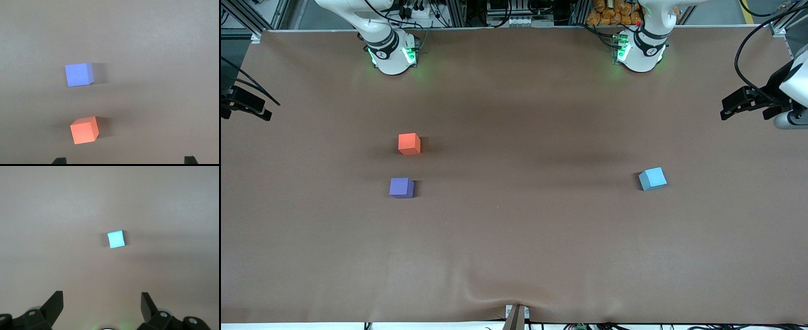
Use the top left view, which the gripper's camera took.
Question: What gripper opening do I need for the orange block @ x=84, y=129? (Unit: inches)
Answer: 3.2in

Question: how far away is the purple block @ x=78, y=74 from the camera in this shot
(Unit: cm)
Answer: I'd say 55.0cm.

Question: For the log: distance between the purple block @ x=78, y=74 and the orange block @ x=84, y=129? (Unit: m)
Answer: It's about 0.162m.

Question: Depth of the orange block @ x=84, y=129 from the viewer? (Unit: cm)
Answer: It's roughly 58.0cm from the lens.

